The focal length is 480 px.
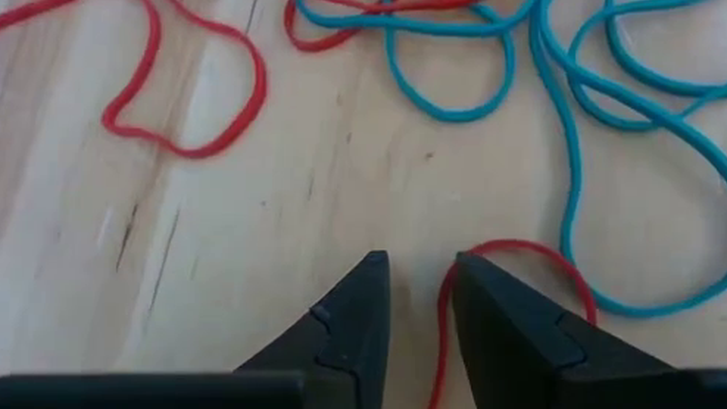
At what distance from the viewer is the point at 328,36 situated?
0.129m

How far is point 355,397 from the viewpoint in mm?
52

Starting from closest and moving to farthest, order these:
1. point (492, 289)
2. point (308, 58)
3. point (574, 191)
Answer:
1. point (492, 289)
2. point (574, 191)
3. point (308, 58)

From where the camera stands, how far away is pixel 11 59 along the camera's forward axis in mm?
148

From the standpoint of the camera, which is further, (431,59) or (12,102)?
(12,102)

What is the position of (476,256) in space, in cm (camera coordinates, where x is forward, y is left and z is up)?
(10.2, -2.4, -1.1)

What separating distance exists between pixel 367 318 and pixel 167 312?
0.224 ft

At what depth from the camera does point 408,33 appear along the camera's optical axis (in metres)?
0.125

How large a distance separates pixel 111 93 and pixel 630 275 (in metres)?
0.143

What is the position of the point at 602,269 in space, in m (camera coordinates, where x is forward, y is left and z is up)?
(0.103, -0.052, -0.014)

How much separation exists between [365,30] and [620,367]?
10.1cm

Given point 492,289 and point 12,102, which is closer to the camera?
point 492,289

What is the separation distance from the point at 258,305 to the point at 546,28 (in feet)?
0.317

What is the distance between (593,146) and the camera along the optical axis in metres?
0.110

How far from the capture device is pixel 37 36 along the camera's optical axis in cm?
14.8

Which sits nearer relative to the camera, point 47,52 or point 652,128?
point 652,128

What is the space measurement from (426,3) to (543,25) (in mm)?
30

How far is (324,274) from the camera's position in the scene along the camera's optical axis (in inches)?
4.51

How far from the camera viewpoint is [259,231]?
0.120 metres

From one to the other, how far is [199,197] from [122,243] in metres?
0.023

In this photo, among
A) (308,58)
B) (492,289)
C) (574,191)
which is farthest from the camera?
(308,58)

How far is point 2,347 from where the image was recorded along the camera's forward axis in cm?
12.6

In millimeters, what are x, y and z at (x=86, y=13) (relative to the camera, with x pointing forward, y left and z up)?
(147, 84, 58)
